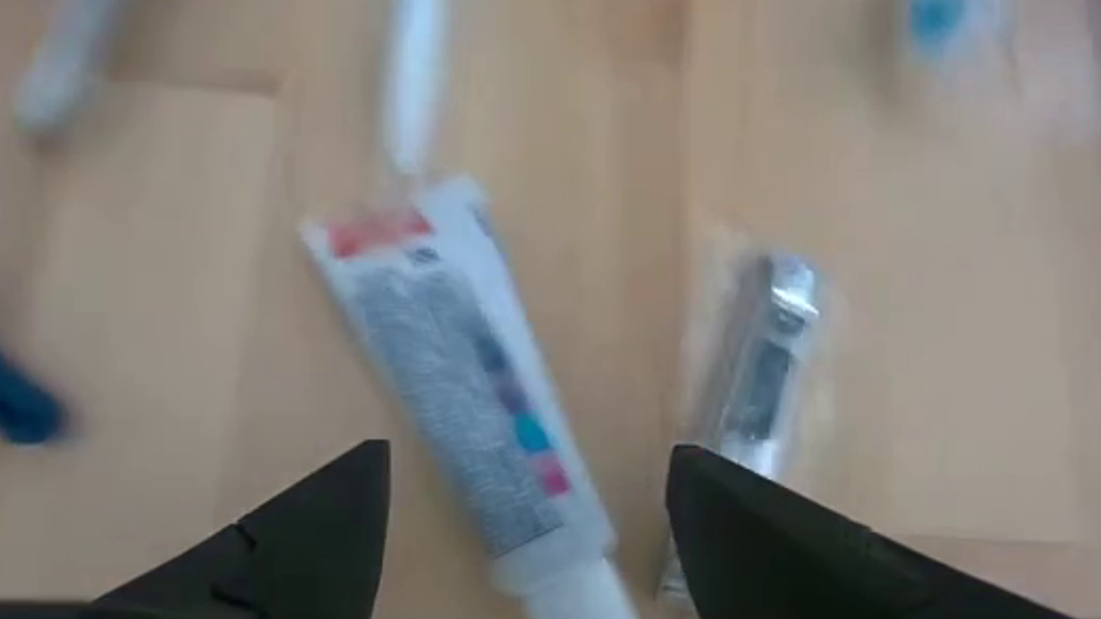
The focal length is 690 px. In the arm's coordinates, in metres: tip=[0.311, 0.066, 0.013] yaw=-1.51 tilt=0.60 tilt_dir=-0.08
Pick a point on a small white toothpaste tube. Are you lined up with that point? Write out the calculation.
Small white toothpaste tube: pixel (465, 442)
Spot straight below the gripper: (529, 473)
Gap right in the image ≈ -0.011 m
Gap up in the image ≈ 0.006 m
Image right, in the arm's axes = (cos(yaw), sin(yaw)) = (cos(-1.51), sin(-1.51)) = (0.061, -0.998)
Image up, in the arm's axes = (-sin(yaw), cos(yaw)) = (0.998, 0.061)
Move = gap right × image right + gap up × image up = -0.011 × (0.061, -0.998) + 0.006 × (0.998, 0.061) = (0.005, 0.011) m
Target = tip + move = (0.311, 0.066) + (0.005, 0.011) = (0.316, 0.077) m
Length of the move = √(0.005² + 0.011²) = 0.012 m
Lined up (within 0.02 m)? 0.012 < 0.02, so yes
